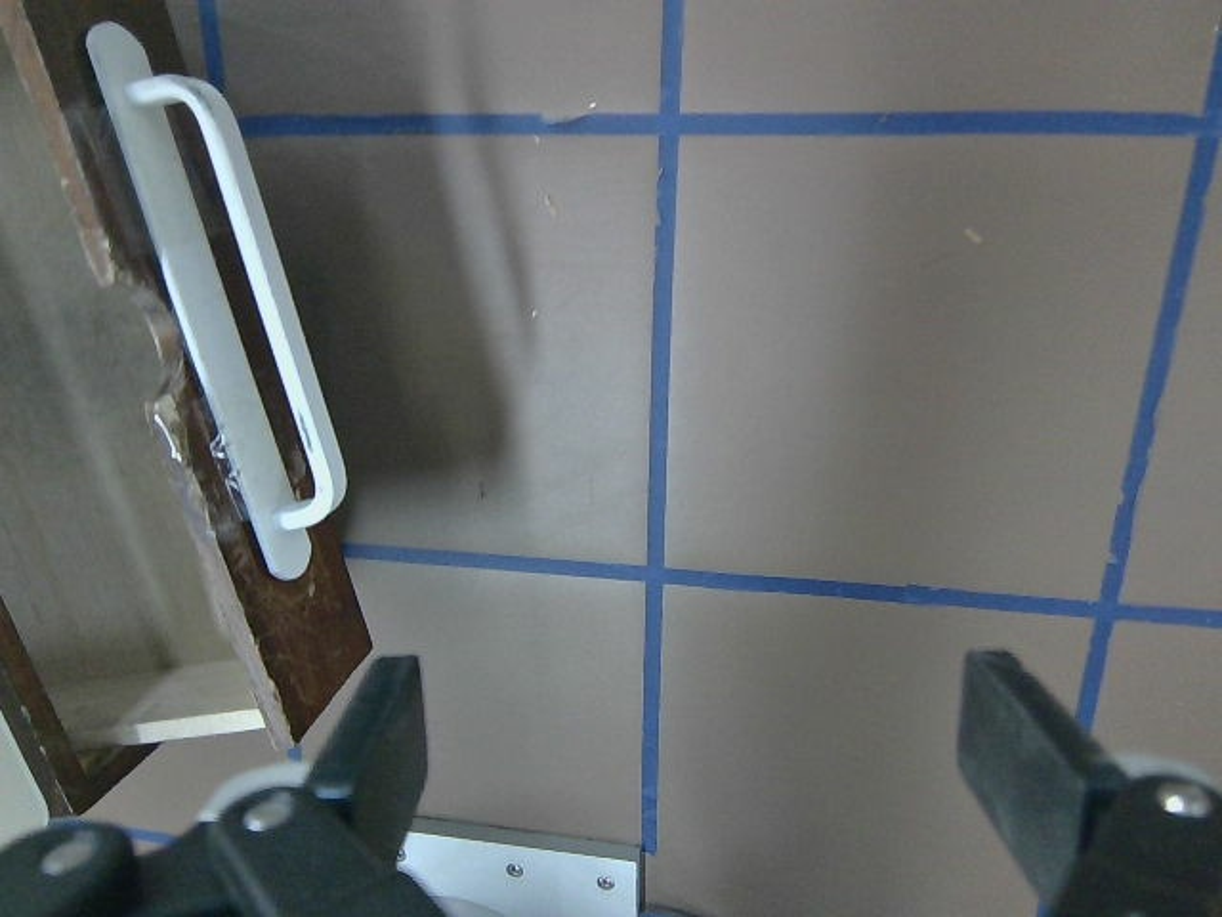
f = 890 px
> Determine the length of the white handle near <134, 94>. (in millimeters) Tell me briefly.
The estimate for the length of the white handle near <134, 94> is 167 mm.
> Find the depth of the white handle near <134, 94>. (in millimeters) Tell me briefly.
Along the camera's viewing axis, the white handle near <134, 94> is 308 mm out.
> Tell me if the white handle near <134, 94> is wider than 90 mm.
No.
